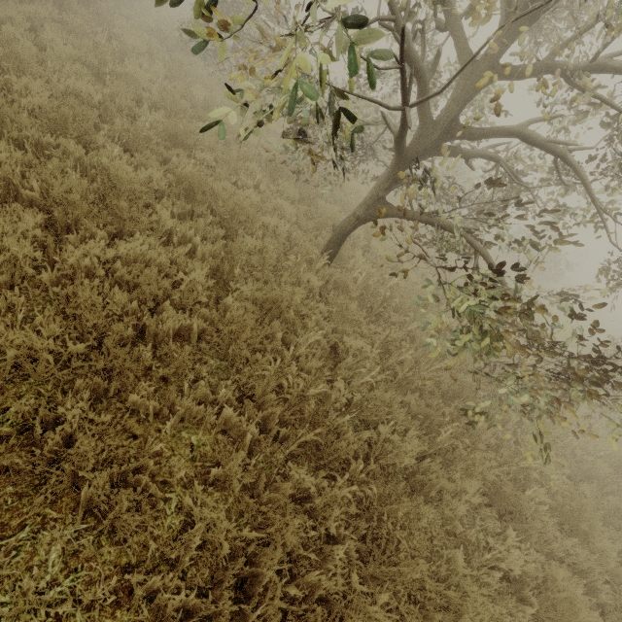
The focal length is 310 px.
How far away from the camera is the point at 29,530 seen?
81.0 inches

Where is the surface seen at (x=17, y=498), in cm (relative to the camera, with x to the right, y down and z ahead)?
(-201, 128, 213)

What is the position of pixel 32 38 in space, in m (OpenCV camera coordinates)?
(-5.62, -5.51, 6.28)

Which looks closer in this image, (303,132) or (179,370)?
(303,132)

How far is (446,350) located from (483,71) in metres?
3.61

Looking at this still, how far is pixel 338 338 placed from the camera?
192 inches

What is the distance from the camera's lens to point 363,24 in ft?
3.48

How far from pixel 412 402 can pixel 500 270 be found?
2.34 meters

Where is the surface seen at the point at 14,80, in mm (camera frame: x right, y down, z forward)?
(-4524, -3517, 4738)

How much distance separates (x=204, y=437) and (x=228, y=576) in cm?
115

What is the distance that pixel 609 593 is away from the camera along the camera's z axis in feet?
13.3

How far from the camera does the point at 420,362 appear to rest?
5586 millimetres

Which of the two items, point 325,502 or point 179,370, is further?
point 179,370

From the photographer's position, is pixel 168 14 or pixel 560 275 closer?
pixel 168 14

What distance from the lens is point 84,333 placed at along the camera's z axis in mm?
2932

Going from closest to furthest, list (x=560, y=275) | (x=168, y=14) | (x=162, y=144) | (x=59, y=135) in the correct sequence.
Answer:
(x=59, y=135)
(x=162, y=144)
(x=168, y=14)
(x=560, y=275)

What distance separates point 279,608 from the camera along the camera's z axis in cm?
243

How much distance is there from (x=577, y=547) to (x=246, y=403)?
194 inches

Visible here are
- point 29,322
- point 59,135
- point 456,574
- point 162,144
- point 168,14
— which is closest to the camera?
point 29,322

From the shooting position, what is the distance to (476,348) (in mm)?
3283

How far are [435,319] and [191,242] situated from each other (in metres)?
3.70

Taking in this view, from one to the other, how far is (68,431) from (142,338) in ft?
4.19

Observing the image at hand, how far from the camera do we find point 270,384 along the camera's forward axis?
331 cm
